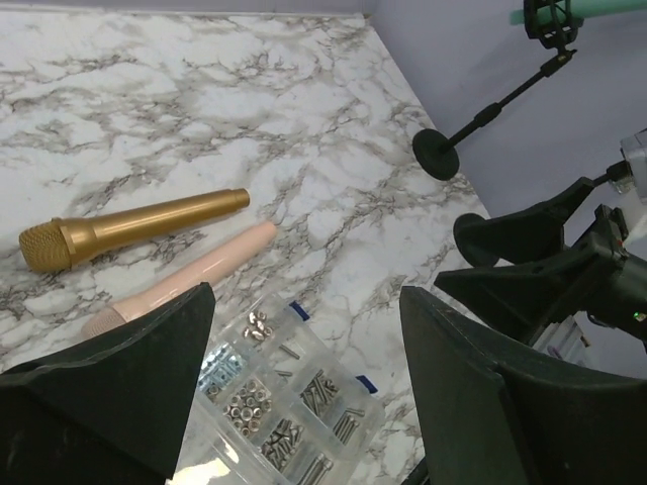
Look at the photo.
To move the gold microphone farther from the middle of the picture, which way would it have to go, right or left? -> left
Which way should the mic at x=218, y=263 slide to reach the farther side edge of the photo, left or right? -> right
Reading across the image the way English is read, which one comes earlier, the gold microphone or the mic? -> the gold microphone
